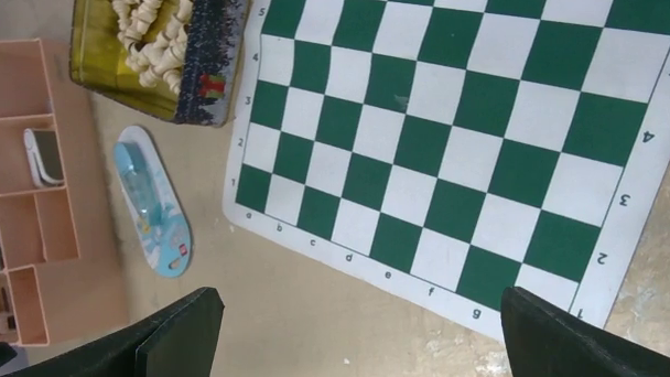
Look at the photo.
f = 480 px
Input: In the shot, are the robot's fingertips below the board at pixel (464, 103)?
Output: yes
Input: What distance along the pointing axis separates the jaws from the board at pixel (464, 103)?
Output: 7.7 inches
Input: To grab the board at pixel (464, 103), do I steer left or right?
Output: right
